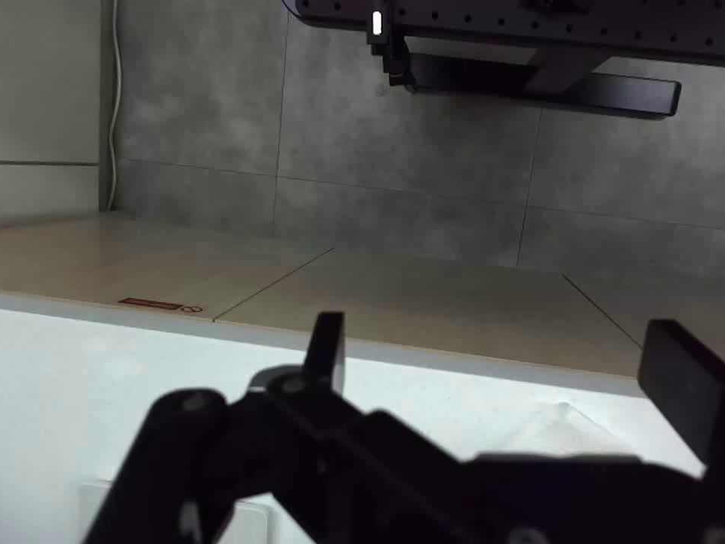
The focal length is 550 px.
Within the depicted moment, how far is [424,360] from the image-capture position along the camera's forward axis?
48.8cm

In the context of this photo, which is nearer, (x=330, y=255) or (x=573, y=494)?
(x=573, y=494)

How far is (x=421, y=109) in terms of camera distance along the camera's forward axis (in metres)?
1.293

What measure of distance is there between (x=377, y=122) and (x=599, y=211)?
560 millimetres

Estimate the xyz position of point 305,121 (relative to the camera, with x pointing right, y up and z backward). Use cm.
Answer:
(-13.6, 36.2, -134.2)

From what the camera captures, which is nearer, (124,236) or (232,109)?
(124,236)

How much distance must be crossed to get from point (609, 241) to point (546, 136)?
11.33 inches

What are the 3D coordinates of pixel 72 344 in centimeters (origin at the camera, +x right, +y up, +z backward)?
(-26.7, -6.7, -52.8)

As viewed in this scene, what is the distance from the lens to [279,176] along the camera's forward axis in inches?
54.16

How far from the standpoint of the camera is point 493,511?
0.072 metres

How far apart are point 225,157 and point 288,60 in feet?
0.917

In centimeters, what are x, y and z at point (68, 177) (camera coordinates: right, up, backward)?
(-62.6, 20.1, -122.0)

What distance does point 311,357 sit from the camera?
132 millimetres

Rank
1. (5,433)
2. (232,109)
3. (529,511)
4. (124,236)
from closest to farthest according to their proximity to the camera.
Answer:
(529,511) < (5,433) < (124,236) < (232,109)

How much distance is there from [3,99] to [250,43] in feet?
1.747

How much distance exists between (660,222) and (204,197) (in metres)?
1.101

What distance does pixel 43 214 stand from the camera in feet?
3.750

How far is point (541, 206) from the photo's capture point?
128.7cm

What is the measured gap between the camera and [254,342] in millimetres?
502

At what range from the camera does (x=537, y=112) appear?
125.2 cm

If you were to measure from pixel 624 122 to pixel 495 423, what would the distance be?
1.007 m

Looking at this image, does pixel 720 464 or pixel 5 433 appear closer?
pixel 720 464

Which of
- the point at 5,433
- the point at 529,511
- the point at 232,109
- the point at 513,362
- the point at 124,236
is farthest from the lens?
the point at 232,109
